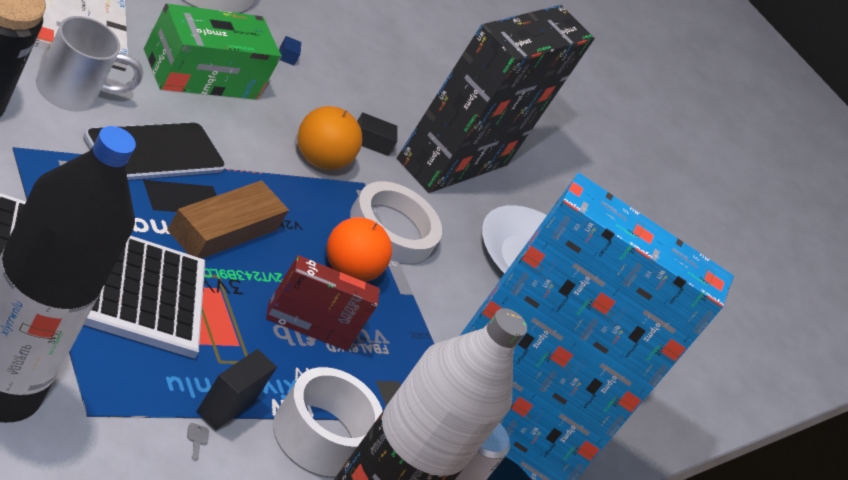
What's the camera's distance to pixel 587,108 in centimetres?
Answer:
It's 240 cm away.
What's the camera depth reading for the box at 322,303 in centimetres?
Answer:
About 179 cm from the camera.
Quick one: depth of pixel 429,222 in centimetres?
Answer:
It's 201 cm away.
For pixel 665,385 and pixel 108,319, how much farther from the camera is the first in centimetres?
Answer:
Around 37 cm, I think.
Could you tell me how far apart pixel 429,222 and the key at 197,437 really are in centimetres?
Answer:
My estimate is 47 cm.
